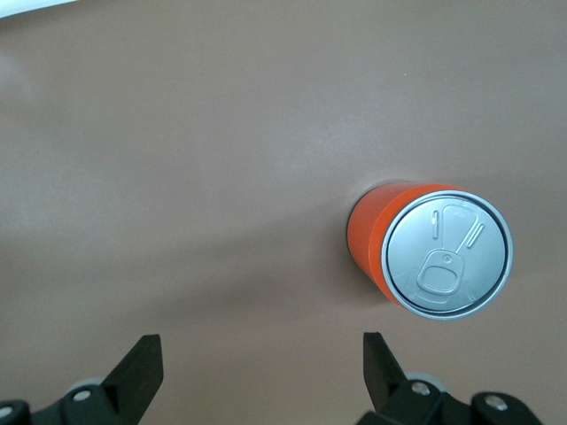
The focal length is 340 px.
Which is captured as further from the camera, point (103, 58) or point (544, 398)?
point (544, 398)

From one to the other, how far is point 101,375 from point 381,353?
71.1 cm

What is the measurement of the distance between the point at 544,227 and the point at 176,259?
2.212 feet

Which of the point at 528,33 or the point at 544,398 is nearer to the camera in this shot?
the point at 528,33

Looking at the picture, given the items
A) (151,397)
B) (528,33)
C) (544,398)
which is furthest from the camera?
(544,398)

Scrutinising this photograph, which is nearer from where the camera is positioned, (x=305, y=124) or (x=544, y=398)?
(x=305, y=124)

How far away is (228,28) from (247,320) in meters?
0.526

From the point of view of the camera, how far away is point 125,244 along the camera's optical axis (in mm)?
635

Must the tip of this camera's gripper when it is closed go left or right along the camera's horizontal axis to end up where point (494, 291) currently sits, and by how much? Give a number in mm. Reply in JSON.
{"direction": "right", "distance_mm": 278}

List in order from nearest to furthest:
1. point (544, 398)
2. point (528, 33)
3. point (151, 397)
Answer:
point (151, 397), point (528, 33), point (544, 398)

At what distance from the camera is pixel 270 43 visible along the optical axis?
593 millimetres

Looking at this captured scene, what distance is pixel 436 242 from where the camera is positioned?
42.5cm

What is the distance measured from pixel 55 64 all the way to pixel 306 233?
0.540 m

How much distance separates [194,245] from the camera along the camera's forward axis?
633 millimetres

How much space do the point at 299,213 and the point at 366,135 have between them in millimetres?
182

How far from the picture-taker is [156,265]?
63.8 centimetres

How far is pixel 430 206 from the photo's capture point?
1.376ft

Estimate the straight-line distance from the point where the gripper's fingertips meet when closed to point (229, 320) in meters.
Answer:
0.511

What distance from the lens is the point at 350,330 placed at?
643 millimetres

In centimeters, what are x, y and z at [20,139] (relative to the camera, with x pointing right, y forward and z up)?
(-48.3, 61.9, 13.6)

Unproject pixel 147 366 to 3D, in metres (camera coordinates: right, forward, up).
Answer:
(-0.055, 0.135, -0.060)

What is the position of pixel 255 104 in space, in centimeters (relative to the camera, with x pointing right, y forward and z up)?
(-5.3, 60.5, 19.4)

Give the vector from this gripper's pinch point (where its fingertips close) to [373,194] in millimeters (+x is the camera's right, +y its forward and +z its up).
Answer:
(155, 402, 92)

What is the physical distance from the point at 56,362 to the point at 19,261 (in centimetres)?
20.8

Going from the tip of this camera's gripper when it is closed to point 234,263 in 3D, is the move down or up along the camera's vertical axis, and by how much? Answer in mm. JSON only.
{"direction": "down", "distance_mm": 32}

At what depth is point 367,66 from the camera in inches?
23.39

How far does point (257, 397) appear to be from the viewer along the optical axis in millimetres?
660
